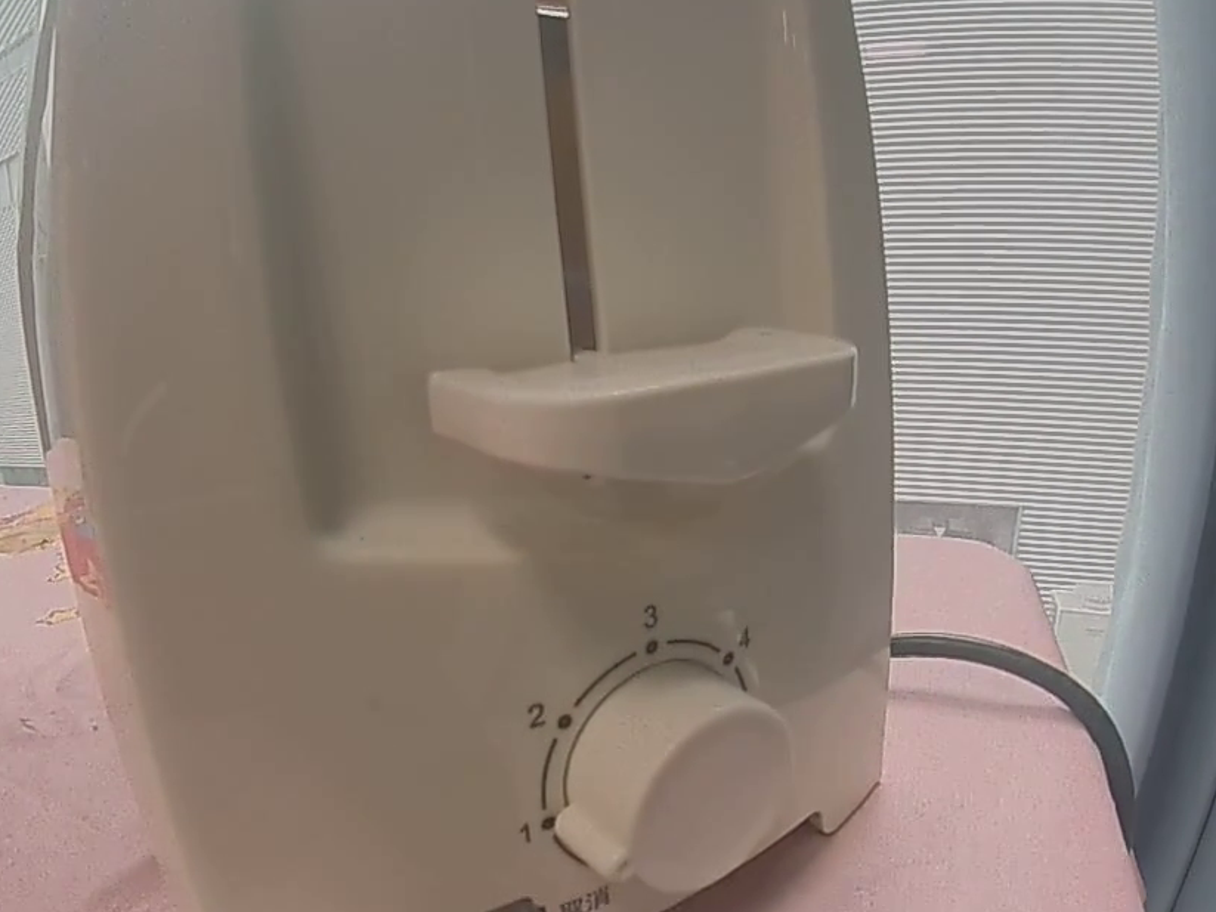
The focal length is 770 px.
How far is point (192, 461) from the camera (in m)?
0.073
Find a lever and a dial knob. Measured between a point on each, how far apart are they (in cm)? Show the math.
Lever: at (639, 407), depth ≈ 7.4 cm
Dial knob: at (667, 785), depth ≈ 9.2 cm
Difference across the image ≈ 4.4 cm
Depth difference = 9.2 - 7.4 = 1.8 cm
Distance = √(difference across the image² + depth difference²) = √(4.4² + 1.8²) = 4.8 cm
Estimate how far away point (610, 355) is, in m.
0.092
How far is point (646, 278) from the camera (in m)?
0.095
